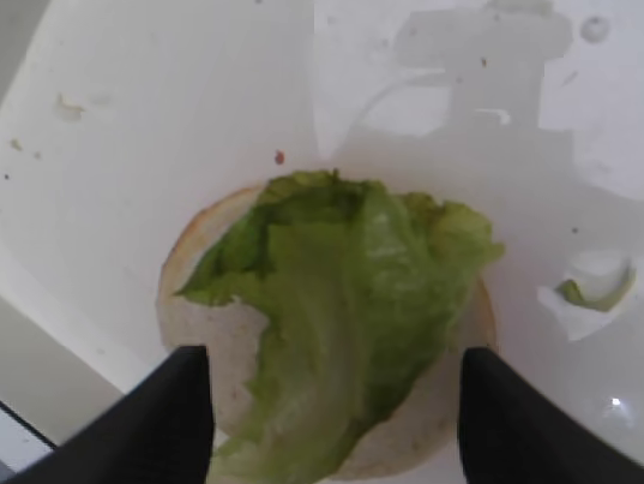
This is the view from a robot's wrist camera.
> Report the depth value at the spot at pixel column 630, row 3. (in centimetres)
12.7 centimetres, roughly.
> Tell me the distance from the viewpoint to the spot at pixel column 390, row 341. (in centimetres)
12.1 centimetres, roughly.
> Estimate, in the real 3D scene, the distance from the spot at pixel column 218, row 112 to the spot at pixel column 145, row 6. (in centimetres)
Around 3.2 centimetres, point to point.
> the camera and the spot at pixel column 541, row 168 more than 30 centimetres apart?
no
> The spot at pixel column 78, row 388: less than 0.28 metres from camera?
yes
